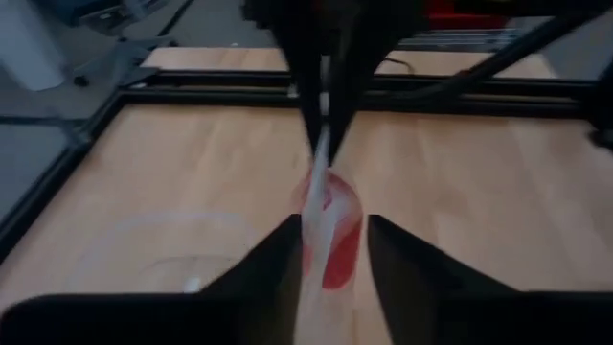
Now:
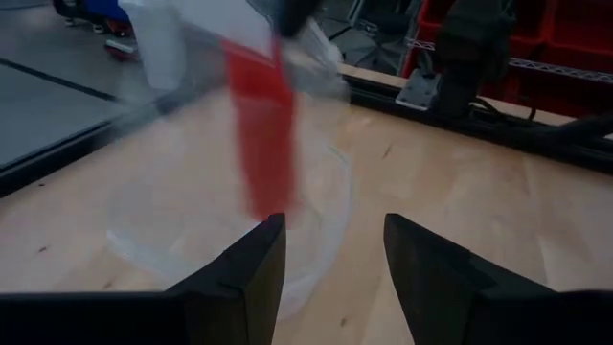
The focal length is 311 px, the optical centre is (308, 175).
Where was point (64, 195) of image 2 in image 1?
out of view
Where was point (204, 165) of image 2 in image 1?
[120, 247]
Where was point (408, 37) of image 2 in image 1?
out of view
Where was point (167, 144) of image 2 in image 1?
[72, 234]
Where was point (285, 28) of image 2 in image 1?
moved
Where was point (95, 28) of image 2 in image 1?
out of view
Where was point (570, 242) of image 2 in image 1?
[458, 207]
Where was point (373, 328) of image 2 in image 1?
out of view
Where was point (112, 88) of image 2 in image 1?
out of view
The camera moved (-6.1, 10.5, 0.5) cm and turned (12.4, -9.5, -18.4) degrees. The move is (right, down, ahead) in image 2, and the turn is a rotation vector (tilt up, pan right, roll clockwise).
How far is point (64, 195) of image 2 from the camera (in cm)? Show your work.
Match in image 1: out of view, so can't triangulate
Estimated depth ≈ 29.7 cm
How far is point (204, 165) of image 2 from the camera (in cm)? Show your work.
Match in image 1: (120, 247)
Lens distortion: small
With the camera's turn undone = (120, 247) rotated by (-12.4, 9.5, 18.4) degrees = (154, 257)
Parallax in y = 257 - 165 = 92 px
Pixels from centre = 257 - 175 = 82 px
Depth = (focal length · move down - pixels from centre · move ahead) / parallax = (311 · 10.5 - 82 · 0.5) / 92 = (3265.5 - 41) / 92 = 3224.5 / 92 = 35.0 cm
